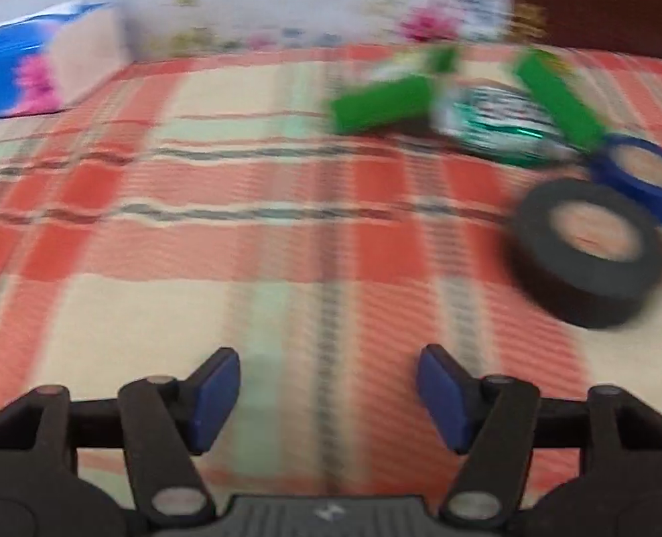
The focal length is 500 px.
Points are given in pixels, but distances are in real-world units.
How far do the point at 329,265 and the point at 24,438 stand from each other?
138mm

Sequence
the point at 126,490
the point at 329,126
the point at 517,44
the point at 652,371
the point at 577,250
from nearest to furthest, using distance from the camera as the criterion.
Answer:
the point at 126,490 → the point at 652,371 → the point at 577,250 → the point at 329,126 → the point at 517,44

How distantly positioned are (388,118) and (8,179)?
228 millimetres

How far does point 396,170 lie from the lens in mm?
242

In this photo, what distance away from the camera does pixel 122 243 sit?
0.212 m

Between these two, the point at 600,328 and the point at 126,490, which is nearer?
the point at 126,490

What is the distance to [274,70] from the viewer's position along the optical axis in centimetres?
33.3

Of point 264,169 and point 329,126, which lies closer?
point 264,169

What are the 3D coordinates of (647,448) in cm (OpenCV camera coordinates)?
(5.8, 3.4, 7.4)

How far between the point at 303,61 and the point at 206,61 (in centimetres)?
7.9

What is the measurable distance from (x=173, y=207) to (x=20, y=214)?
9.1 centimetres

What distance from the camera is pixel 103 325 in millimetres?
179

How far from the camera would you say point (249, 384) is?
0.161 meters

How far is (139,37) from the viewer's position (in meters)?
0.378

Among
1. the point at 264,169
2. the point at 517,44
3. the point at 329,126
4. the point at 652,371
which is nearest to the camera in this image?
the point at 652,371

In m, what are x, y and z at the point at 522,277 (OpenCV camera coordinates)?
(0.075, 0.004, 0.187)

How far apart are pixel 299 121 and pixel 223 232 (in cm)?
9.8

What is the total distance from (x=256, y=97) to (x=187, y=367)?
0.653 feet

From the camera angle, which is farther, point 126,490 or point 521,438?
point 126,490

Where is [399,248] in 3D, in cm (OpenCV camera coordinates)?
(2.8, -0.8, 20.4)

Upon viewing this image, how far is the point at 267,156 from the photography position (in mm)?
255

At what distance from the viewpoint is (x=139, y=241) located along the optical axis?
0.212 m

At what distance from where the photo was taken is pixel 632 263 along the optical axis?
0.175 metres
